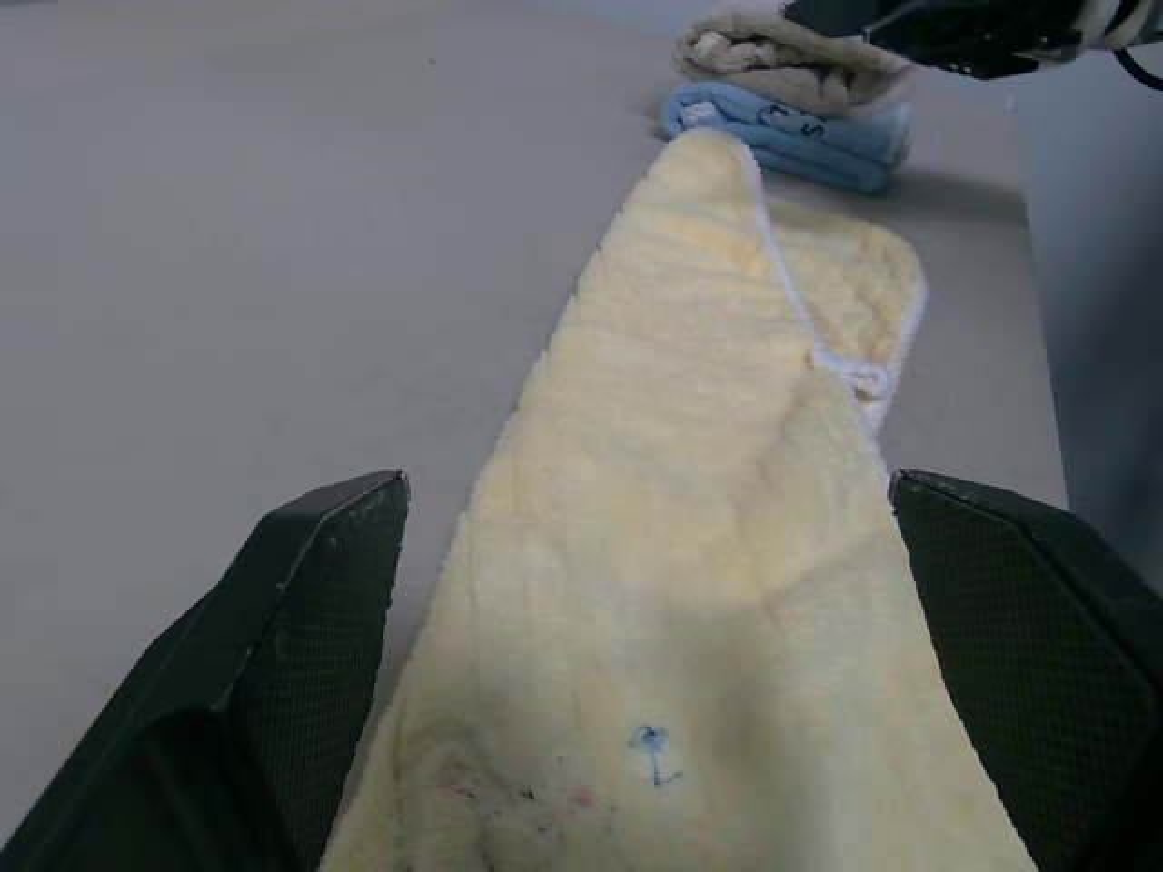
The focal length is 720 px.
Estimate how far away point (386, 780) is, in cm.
13.7
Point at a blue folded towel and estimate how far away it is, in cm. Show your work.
Pixel: (800, 135)
Opposite edges: (664, 119), (906, 153)
Apparent size = √((906 - 664)² + (153 - 119)²) = 244 px
Actual size ≈ 15.6 cm
Distance = focal length · actual size / apparent size = 720 · 15.6 / 244 = 46.0 cm
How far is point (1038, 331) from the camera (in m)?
0.326
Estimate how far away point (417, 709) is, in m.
0.147
